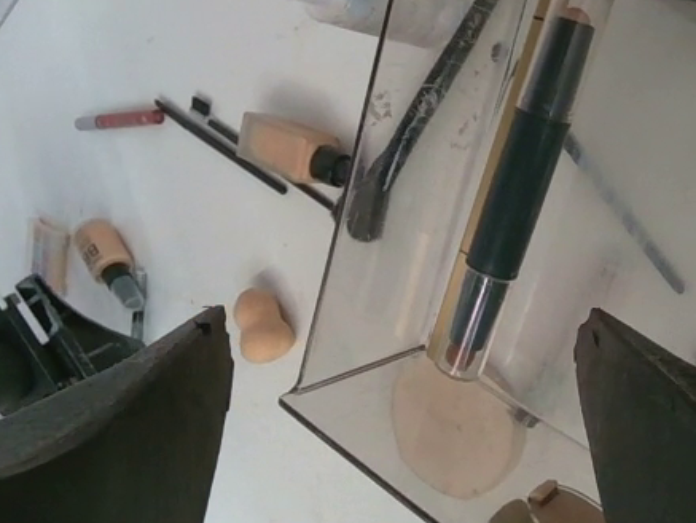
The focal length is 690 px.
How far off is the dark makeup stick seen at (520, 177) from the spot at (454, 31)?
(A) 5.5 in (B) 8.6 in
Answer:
B
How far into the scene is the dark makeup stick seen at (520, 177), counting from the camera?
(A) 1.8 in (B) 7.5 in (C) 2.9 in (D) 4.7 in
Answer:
B
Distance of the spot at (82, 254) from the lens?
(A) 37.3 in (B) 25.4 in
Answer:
B
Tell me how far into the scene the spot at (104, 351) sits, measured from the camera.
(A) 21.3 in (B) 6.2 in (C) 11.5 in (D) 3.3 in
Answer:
A
